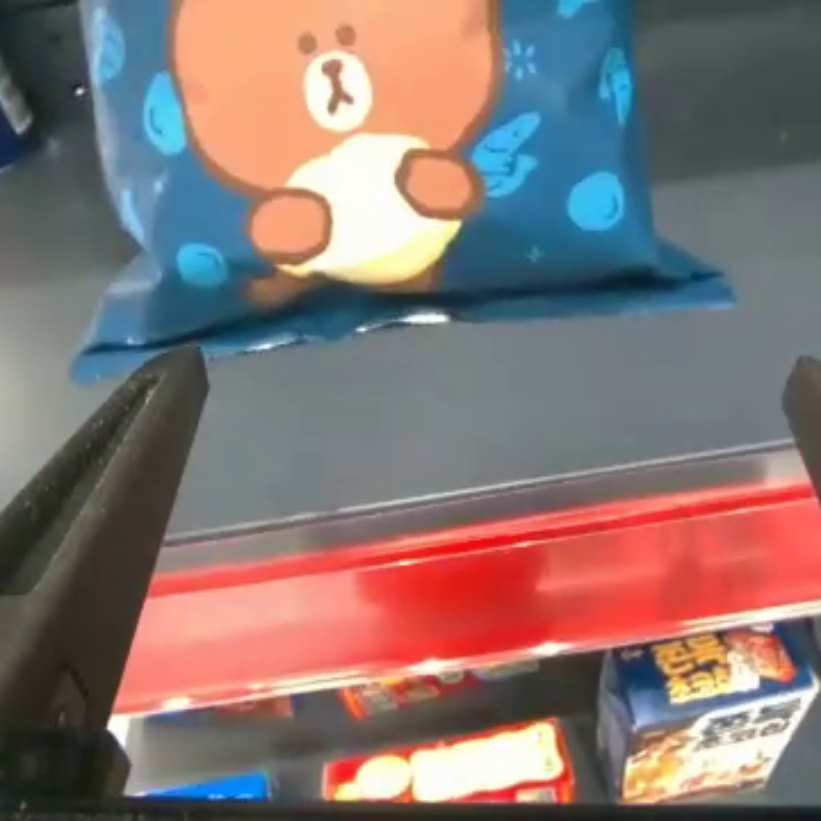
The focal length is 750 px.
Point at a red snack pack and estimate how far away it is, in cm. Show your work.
Location: (505, 765)
Endpoints: (336, 760), (568, 760)
Span in pixels = 568 - 336 = 232 px
Actual span: about 15.1 cm
Depth = focal length * actual span / span in pixels = 750 * 15.1 / 232 = 48.8 cm
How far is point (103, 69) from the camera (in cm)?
20.7
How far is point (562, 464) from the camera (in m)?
0.202
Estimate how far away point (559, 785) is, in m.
0.459
